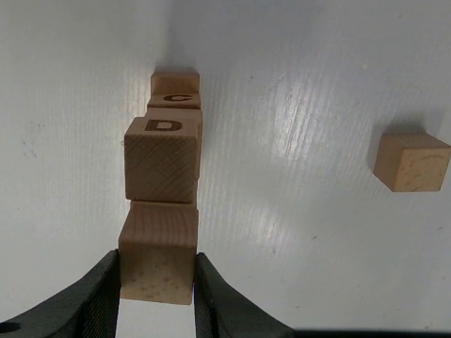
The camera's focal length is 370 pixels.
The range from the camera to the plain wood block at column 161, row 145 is 152 mm.
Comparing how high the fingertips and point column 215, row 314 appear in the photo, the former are higher.
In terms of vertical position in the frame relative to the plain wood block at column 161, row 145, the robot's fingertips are further down.
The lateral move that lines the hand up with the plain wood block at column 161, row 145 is 1 mm to the right.
